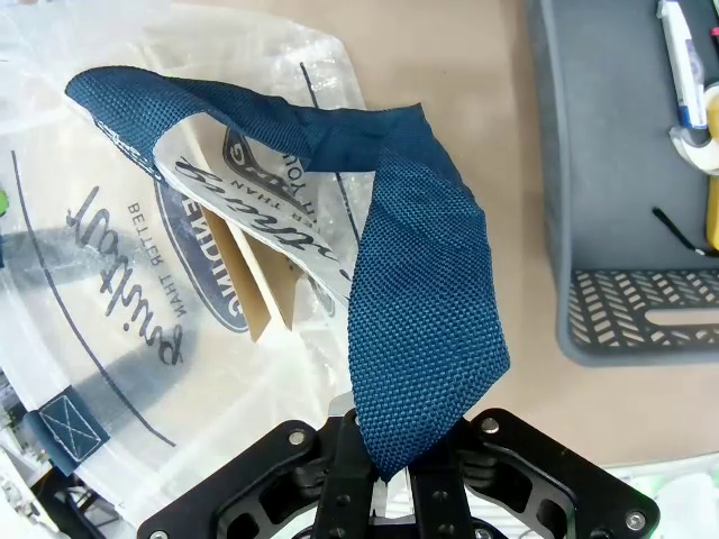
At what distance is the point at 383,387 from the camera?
0.102 m

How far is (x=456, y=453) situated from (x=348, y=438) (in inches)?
1.11

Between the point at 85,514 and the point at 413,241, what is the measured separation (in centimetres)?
191.4

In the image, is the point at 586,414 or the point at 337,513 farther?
the point at 586,414

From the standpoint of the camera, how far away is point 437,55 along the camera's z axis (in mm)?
297

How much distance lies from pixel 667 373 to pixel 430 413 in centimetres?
36.5

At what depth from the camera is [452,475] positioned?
3.24 inches

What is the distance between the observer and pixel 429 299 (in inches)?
4.45

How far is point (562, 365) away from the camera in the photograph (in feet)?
1.115

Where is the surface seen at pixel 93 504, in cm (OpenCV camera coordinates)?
(-123.0, 104.9, 136.1)

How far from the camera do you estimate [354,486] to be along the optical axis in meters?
0.082

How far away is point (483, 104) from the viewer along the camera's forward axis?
29.9cm

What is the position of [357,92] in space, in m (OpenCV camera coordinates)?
(-0.002, -0.152, 0.309)

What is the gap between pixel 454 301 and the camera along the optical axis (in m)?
0.113

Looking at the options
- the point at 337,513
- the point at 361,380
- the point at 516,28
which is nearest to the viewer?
the point at 337,513

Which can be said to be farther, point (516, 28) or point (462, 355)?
point (516, 28)

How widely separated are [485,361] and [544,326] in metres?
0.261

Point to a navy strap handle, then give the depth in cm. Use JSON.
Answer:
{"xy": [421, 325], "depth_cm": 10.9}
